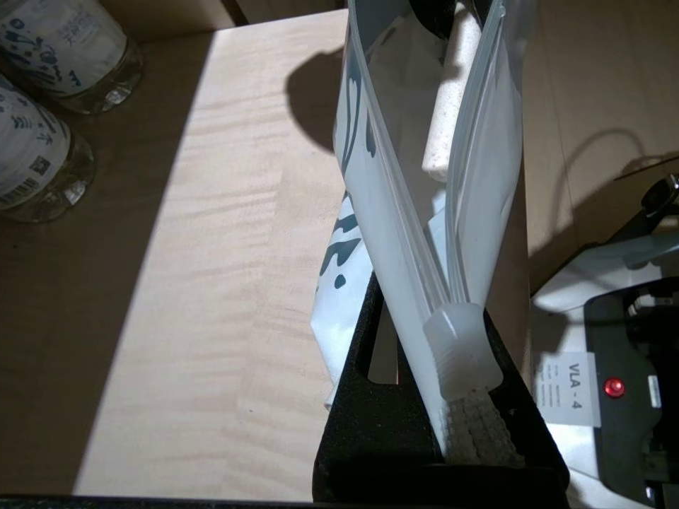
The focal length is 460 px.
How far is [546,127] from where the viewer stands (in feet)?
3.47

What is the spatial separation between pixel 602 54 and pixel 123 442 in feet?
4.24

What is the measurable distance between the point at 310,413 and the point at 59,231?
0.21 meters

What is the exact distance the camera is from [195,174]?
11.28 inches

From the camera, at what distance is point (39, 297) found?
0.29 meters

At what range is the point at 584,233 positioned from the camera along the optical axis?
949 millimetres

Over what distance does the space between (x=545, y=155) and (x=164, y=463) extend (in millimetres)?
1040

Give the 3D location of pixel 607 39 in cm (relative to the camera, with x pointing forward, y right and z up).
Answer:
(110.5, 67.4, 54.0)

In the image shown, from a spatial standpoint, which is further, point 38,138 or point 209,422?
point 38,138

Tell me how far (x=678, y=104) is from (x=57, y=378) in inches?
49.38

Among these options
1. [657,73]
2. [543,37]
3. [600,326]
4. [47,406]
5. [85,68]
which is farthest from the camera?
[543,37]

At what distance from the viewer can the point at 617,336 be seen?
0.63m

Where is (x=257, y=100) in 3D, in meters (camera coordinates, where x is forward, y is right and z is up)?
(0.297, -0.051, 0.097)

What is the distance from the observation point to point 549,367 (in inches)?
24.82

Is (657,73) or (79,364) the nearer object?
(79,364)

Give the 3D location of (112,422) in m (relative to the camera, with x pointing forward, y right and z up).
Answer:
(0.234, -0.111, -0.083)

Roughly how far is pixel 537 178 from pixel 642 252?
40.2 centimetres

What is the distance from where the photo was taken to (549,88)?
1.10 m

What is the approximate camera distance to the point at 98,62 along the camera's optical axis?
0.31 meters

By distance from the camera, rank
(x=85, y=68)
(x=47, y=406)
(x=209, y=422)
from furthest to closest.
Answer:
(x=85, y=68), (x=47, y=406), (x=209, y=422)

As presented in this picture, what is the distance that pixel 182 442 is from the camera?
218 millimetres

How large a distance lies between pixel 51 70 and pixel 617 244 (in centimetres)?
72.8

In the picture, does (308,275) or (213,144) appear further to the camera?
(213,144)
